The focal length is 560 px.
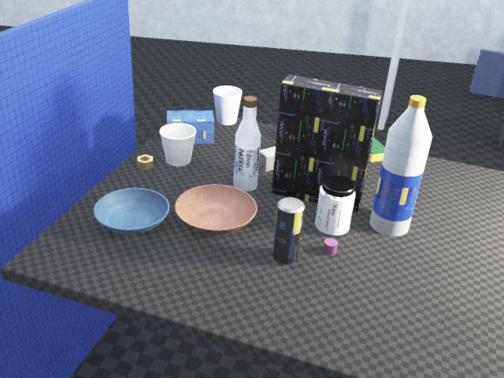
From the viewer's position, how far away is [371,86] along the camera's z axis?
4213 millimetres

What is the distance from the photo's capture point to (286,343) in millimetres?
961

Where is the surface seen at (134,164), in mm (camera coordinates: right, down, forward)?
(-304, -64, 1448)

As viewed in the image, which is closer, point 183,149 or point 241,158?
point 241,158

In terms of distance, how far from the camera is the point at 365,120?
119.8 centimetres

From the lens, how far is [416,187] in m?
1.191

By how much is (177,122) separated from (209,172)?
0.605 ft

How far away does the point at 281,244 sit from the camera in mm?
1113

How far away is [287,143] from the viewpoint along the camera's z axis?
4.213ft

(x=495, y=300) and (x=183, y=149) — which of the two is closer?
(x=495, y=300)

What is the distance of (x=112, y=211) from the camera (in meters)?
1.246

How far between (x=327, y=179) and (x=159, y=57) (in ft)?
11.661

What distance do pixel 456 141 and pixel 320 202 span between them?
257.1cm

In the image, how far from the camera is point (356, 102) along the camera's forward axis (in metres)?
1.184

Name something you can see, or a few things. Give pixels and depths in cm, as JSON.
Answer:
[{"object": "can", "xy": [288, 230], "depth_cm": 109.0}, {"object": "box", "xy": [196, 121], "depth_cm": 152.4}]

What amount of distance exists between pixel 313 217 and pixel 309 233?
0.063 metres

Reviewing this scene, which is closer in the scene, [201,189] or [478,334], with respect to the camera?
[478,334]

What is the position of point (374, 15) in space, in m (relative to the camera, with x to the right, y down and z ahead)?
(1.015, -1.439, 4.640)
